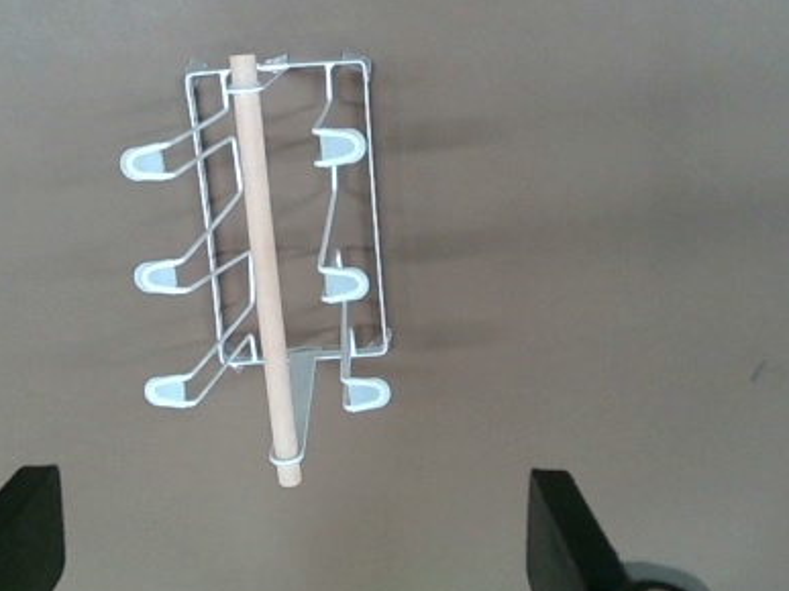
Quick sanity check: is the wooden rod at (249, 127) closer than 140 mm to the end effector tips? No.
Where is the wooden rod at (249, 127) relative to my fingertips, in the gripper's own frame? 40 mm left; 88 mm up; 256 mm forward.
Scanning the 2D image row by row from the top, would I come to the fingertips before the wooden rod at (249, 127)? No.
